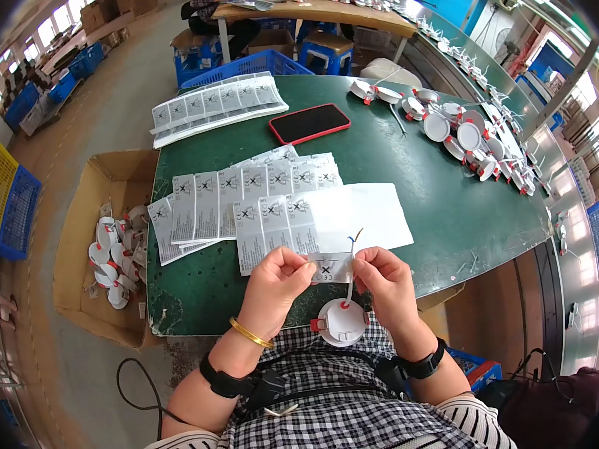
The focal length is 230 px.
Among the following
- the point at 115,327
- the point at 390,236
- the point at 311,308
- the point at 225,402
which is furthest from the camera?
the point at 115,327

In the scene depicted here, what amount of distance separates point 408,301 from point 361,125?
15.24 inches

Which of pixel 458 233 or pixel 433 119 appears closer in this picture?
pixel 458 233

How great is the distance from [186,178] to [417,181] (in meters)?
0.447

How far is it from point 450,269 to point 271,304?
1.117ft

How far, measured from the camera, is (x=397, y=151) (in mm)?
453

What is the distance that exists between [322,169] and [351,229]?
119mm

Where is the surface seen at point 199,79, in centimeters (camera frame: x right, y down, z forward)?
(-59.2, -85.8, 106.8)

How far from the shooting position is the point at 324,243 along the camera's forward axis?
1.186ft

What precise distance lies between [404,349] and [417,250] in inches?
7.17

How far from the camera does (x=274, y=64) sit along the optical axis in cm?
124.1

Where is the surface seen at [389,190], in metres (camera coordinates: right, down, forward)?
(0.170, -0.064, 0.408)

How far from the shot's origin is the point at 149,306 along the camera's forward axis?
0.295m

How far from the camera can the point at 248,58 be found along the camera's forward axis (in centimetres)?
117.7

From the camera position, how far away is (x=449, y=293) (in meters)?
0.865

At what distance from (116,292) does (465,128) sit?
0.976 metres

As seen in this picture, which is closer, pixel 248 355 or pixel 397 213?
pixel 248 355

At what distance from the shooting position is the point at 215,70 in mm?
1118

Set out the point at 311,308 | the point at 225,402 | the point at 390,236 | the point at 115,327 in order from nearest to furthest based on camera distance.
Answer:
the point at 225,402 → the point at 311,308 → the point at 390,236 → the point at 115,327

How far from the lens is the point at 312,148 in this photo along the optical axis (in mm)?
429

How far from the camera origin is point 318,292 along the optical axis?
1.103 feet

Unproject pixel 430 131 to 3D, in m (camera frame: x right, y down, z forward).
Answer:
(0.322, -0.229, 0.463)
